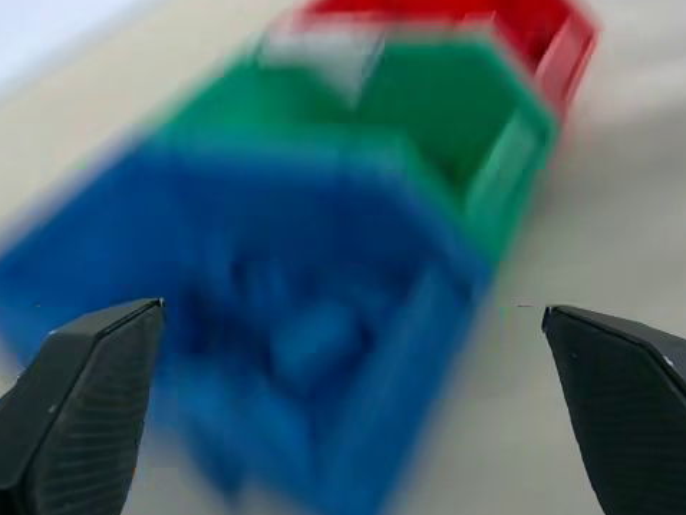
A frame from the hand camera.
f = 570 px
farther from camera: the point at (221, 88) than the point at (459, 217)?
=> Yep.
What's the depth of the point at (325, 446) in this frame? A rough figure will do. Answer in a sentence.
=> The point at (325, 446) lies at roughly 6 inches from the camera.
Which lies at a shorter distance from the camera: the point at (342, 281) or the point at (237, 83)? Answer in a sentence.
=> Of the point at (342, 281) and the point at (237, 83), nearest the camera position is the point at (342, 281).
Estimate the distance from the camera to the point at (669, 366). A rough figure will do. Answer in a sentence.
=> From the lens, the point at (669, 366) is about 3 inches away.
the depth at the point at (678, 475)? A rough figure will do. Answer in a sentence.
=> Seen from the camera, the point at (678, 475) lies at a depth of 3 inches.
